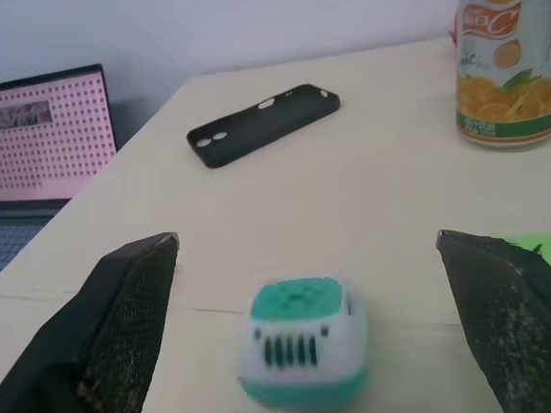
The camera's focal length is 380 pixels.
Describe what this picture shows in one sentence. A gripper reaches over a pale table that holds a small rounded gadget, a phone case and a drink can, with part of a laptop at the left.
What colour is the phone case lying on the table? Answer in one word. Black
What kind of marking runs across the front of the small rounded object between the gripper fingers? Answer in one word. Stripes
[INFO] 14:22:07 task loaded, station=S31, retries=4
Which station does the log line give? The log line gives the station as S31.
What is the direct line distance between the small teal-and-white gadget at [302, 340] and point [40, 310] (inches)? 7.8
